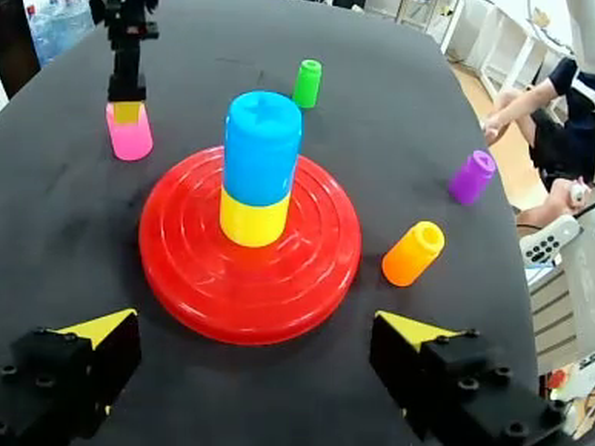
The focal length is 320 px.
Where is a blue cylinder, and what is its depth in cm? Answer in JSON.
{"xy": [262, 143], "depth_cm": 15.9}
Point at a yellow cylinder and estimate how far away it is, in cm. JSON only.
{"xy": [248, 225], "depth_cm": 20.8}
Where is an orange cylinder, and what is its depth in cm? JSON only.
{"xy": [418, 248], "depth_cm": 20.6}
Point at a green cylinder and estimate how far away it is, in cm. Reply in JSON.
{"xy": [309, 74], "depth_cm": 33.8}
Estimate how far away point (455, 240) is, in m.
0.272
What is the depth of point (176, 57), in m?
0.431
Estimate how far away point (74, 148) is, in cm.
30.4
